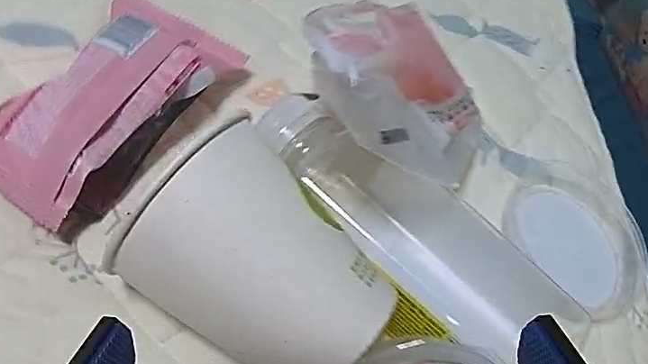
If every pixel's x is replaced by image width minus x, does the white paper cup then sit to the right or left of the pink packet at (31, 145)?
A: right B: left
B
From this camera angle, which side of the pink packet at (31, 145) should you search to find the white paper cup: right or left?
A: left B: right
B
